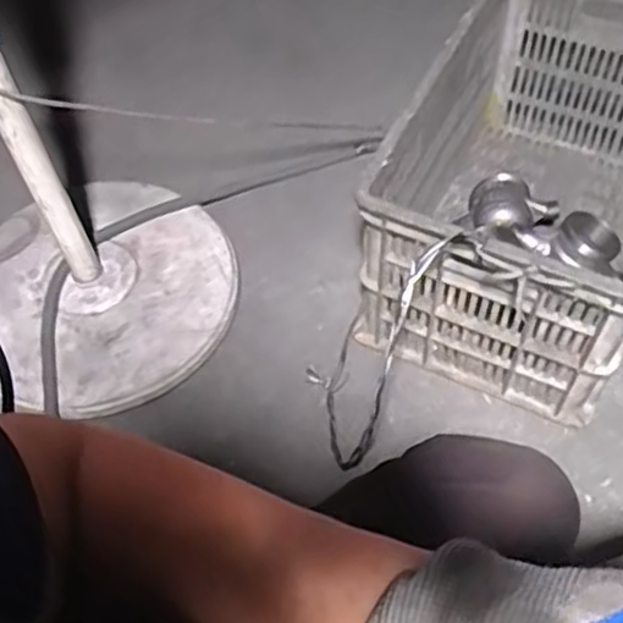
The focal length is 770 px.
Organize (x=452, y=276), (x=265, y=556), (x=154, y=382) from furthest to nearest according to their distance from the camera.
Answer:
(x=154, y=382)
(x=452, y=276)
(x=265, y=556)

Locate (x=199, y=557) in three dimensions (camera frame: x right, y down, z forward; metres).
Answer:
(-0.040, 0.087, 0.264)

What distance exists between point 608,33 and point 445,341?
1.463 feet

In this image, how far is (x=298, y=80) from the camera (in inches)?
57.29

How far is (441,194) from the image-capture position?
1084mm

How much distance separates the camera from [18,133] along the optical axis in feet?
2.63

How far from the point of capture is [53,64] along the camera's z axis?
48.95 inches

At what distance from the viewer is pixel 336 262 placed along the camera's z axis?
1.04 m

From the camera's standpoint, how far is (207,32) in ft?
4.54

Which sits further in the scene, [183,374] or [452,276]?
[183,374]

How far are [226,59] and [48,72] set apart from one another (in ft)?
1.05

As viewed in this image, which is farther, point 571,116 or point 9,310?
point 571,116

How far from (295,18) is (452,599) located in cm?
133.9

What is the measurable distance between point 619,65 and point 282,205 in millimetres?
476

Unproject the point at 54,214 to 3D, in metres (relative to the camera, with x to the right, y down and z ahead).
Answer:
(-0.299, -0.111, 0.905)

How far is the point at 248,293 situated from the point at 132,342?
0.17m

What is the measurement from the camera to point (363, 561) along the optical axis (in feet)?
0.82

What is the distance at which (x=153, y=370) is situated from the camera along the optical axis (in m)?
0.95

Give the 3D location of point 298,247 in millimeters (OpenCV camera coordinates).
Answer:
(-18, -87, 1078)

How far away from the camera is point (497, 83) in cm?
110.4

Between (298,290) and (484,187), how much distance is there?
0.27 metres

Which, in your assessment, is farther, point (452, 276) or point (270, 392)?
point (270, 392)

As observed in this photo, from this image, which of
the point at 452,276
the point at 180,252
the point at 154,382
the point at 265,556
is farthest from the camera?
the point at 180,252
